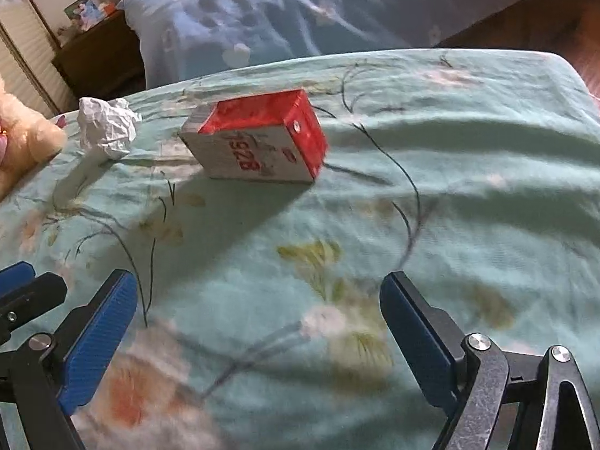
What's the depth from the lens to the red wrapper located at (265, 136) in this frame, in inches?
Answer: Approx. 7.2 in
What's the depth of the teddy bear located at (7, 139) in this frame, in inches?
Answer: Approx. 15.2 in
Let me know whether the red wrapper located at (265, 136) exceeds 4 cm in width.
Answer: Yes
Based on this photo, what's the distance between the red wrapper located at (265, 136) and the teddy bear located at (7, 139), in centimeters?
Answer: Approx. 42.3 cm
